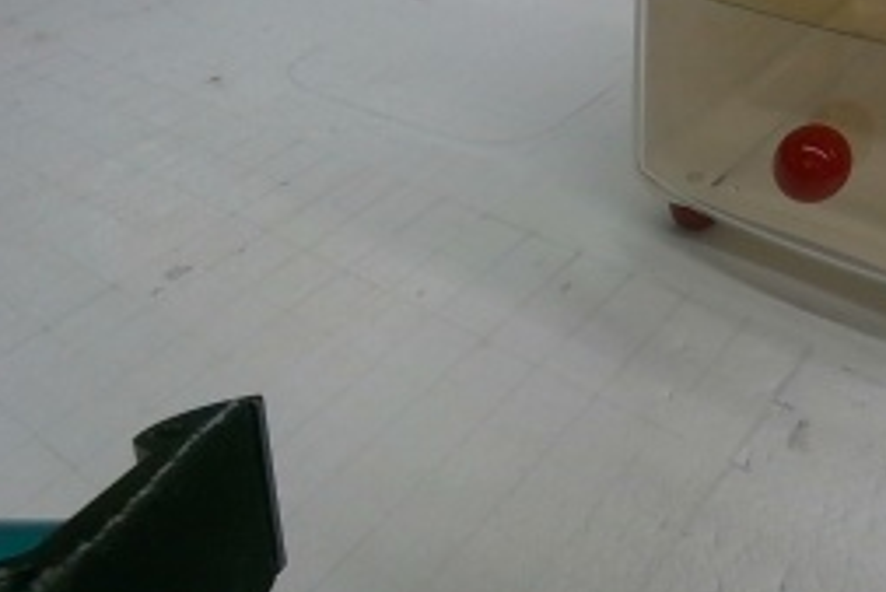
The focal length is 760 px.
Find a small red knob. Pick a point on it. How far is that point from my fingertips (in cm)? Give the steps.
Where the fingertips would meet: at (615, 436), depth ≈ 11.2 cm
Small red knob: at (810, 155), depth ≈ 16.7 cm
Forward = object depth − fingertip depth = 16.7 − 11.2 = 5.5 cm
Right of the fingertips ≈ 4.7 cm
Down from the fingertips ≈ -5.8 cm
Straight-line distance = √(forward² + right² + down²) = √(5.5² + 4.7² + (-5.8)²) = 9.3 cm
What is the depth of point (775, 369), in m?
0.201
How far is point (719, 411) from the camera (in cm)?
19.2
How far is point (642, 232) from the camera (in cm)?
24.5
